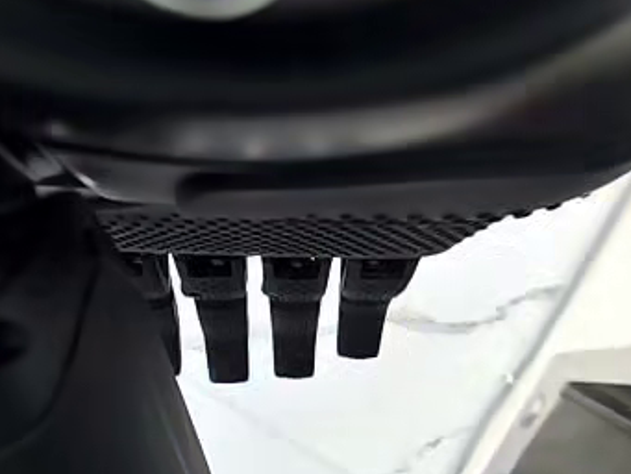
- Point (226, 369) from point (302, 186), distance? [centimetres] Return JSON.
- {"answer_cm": 12.4}
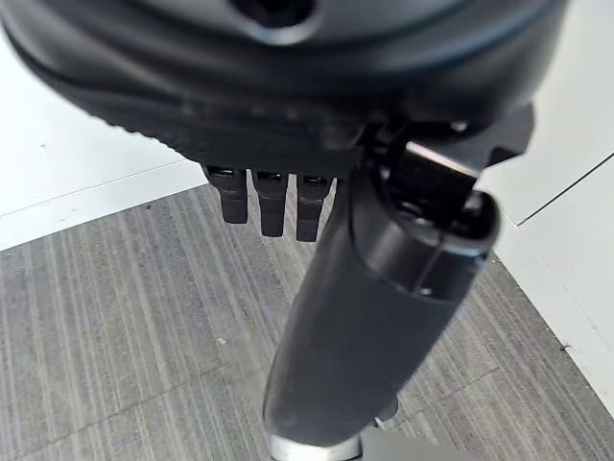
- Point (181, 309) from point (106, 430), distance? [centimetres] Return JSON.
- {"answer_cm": 24.2}
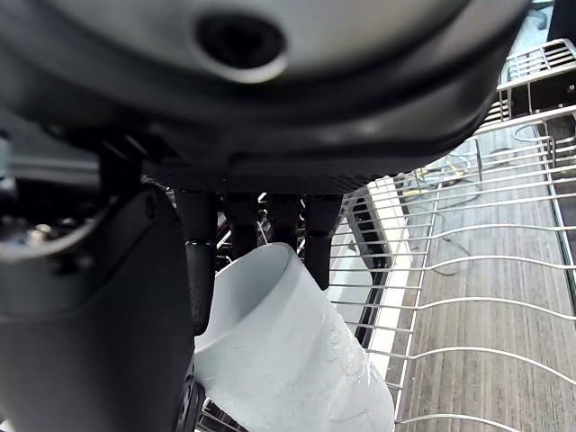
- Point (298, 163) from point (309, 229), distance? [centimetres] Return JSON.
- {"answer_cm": 8.9}
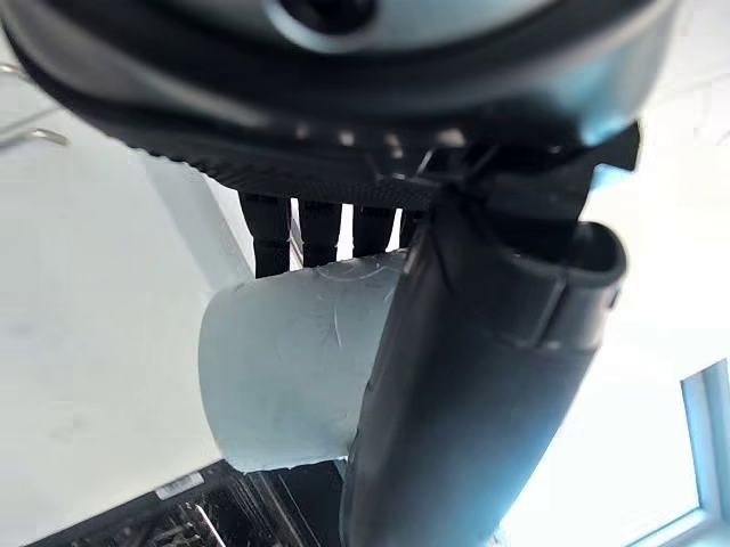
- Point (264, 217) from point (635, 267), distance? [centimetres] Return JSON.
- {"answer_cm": 82.2}
